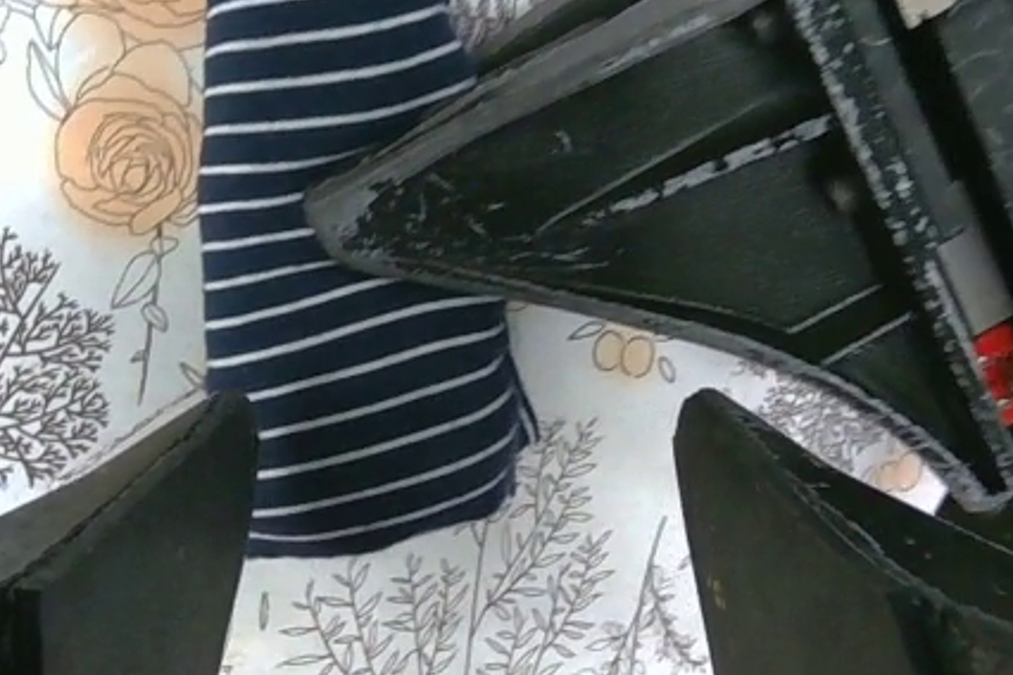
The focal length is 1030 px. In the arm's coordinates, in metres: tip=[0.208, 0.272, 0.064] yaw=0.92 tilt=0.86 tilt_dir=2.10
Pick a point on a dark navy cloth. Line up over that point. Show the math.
Dark navy cloth: pixel (372, 364)
Spot straight below the gripper: (387, 375)
Offset right in the image ≈ -0.003 m
Offset up in the image ≈ 0.002 m
Image right, in the arm's axes = (cos(yaw), sin(yaw)) = (cos(0.92), sin(0.92)) = (0.606, 0.796)
Image up, in the arm's axes = (-sin(yaw), cos(yaw)) = (-0.796, 0.606)
Move = offset right · image right + offset up · image up = -0.003 · (0.606, 0.796) + 0.002 · (-0.796, 0.606) = (-0.003, -0.001) m
Goal = tip + move = (0.208, 0.272) + (-0.003, -0.001) = (0.205, 0.271) m
Length of the move = √((-0.003)² + (-0.001)²) = 0.003 m
Already lined up (within 0.02 m)? 0.003 < 0.02, so yes
